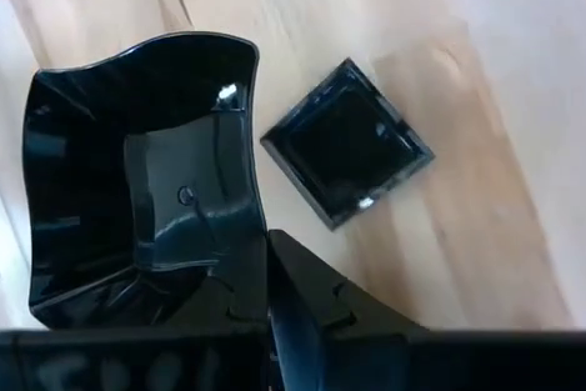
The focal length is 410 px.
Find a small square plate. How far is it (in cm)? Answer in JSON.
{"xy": [347, 141], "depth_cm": 20.4}
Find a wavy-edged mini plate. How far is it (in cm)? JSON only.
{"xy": [143, 184], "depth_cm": 14.9}
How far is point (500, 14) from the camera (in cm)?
17.6
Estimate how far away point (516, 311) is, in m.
0.189
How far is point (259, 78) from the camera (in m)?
0.229
